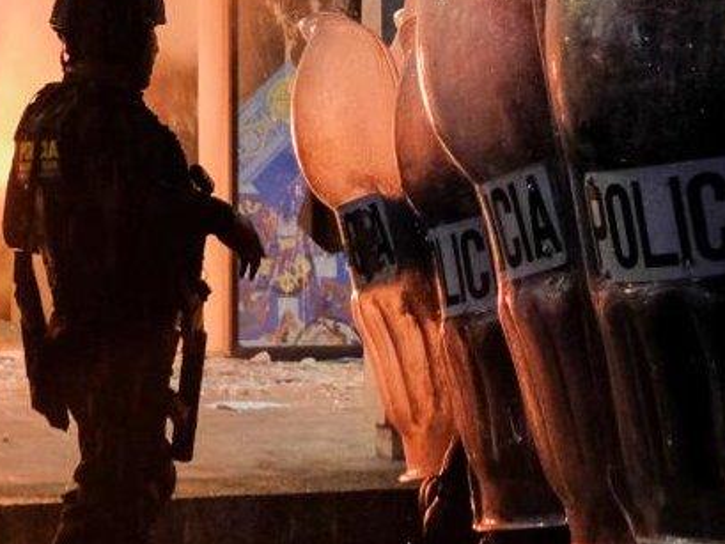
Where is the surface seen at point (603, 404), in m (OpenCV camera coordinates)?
(0.34, 0.19, 2.97)

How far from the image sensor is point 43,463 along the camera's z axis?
839 cm

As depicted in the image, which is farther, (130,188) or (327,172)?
(130,188)

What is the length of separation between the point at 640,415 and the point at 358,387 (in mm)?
10066

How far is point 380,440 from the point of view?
8.36 meters

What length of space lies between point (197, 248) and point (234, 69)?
9.42 m

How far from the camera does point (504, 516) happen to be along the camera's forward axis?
138 inches

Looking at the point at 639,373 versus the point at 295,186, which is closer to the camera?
the point at 639,373

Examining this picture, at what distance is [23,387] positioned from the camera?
1282 centimetres

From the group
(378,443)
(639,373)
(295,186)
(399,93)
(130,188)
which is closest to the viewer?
(639,373)

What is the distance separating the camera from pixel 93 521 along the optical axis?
17.9 ft

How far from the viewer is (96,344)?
5440mm

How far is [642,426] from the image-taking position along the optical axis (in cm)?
268

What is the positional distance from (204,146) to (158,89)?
1.66m

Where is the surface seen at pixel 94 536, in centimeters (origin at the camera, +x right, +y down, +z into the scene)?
(-69, 68, 547)

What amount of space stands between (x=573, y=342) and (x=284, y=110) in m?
12.0

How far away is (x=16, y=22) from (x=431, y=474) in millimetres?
13259

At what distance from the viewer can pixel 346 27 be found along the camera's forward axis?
4.38 meters

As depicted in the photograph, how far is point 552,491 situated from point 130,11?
2.43 meters

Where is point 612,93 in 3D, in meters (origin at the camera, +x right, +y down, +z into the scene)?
(0.31, -0.22, 2.64)

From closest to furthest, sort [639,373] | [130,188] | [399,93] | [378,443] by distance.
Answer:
[639,373] → [399,93] → [130,188] → [378,443]

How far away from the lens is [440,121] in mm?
3267

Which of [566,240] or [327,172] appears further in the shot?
[327,172]
